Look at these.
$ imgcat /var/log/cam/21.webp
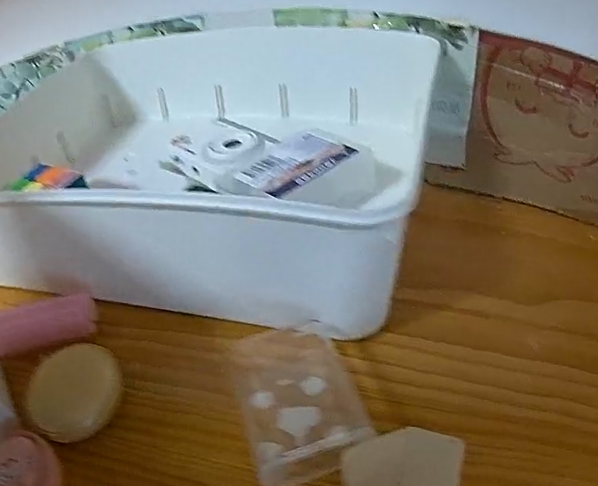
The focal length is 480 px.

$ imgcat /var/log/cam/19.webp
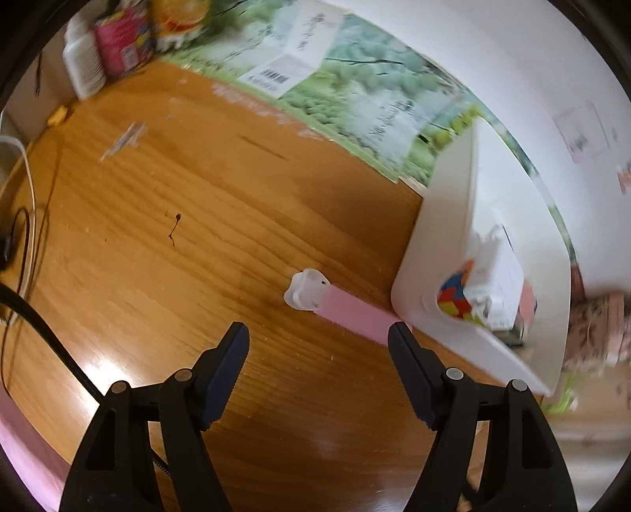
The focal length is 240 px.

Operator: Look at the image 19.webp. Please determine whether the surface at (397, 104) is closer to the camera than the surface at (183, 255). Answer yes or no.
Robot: No.
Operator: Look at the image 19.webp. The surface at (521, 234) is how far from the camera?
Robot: Roughly 0.290m.
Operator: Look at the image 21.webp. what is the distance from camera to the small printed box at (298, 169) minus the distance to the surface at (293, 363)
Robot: Roughly 0.086m.
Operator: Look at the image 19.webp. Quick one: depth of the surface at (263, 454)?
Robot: Roughly 0.144m.
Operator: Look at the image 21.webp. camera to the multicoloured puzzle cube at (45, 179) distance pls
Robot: Roughly 0.282m.
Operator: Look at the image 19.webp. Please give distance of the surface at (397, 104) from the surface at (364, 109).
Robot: Roughly 0.045m.
